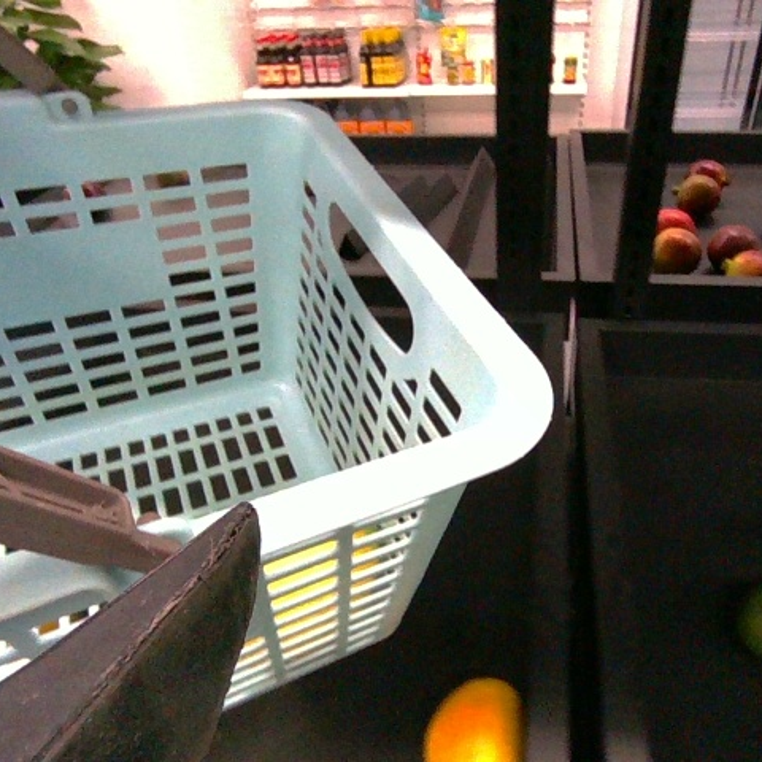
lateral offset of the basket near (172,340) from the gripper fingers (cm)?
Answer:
left by 19.9
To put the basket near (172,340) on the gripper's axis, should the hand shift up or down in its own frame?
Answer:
down
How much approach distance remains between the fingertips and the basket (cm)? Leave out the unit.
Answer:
28.9
